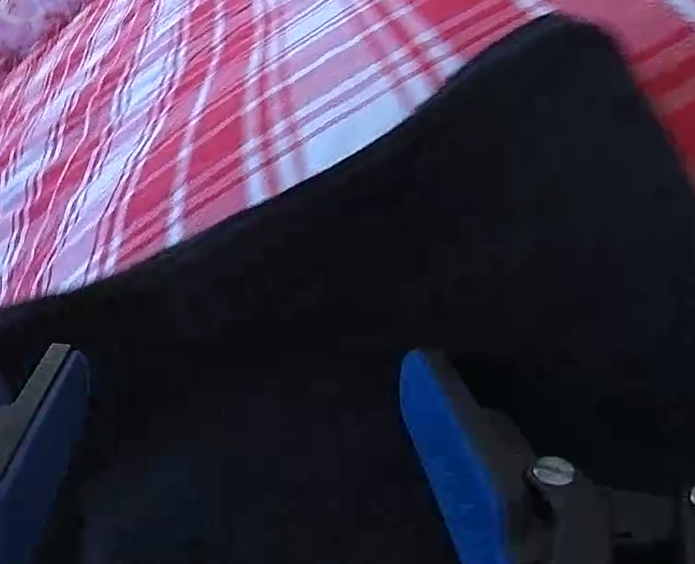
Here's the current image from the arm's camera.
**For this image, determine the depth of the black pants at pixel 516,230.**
roughly 137 millimetres

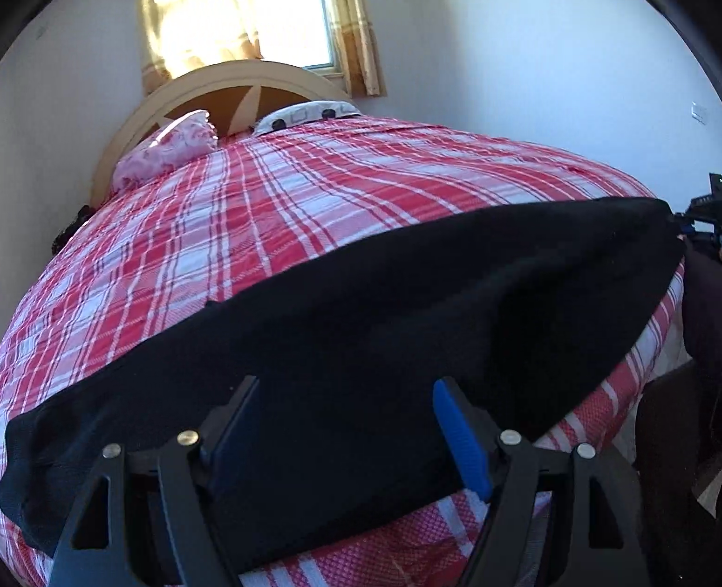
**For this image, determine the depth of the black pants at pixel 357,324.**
roughly 149 millimetres

